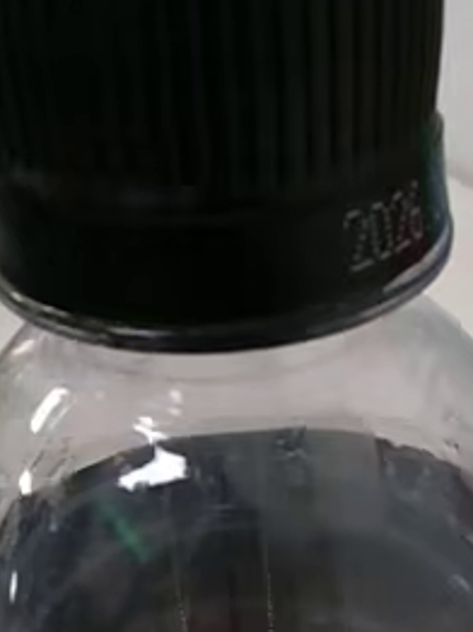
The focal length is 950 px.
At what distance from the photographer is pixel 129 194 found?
0.225 feet

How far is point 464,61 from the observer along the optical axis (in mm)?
551

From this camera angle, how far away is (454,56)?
0.556 meters

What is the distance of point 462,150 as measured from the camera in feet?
1.870

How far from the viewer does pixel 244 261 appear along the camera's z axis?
0.228ft

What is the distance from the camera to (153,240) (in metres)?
0.069

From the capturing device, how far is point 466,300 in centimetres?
42.7
